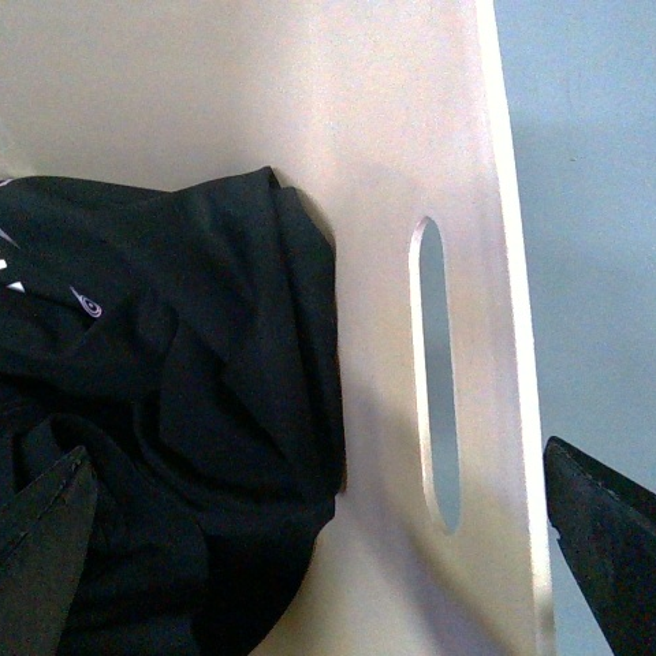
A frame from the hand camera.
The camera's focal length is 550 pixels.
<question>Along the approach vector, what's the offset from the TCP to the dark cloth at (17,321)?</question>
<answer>15.8 cm</answer>
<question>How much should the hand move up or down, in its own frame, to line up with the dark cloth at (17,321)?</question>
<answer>5.8 cm down</answer>
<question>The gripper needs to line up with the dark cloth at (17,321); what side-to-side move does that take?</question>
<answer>12.7 cm to the left</answer>
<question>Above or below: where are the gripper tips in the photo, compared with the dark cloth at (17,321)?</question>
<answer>below</answer>
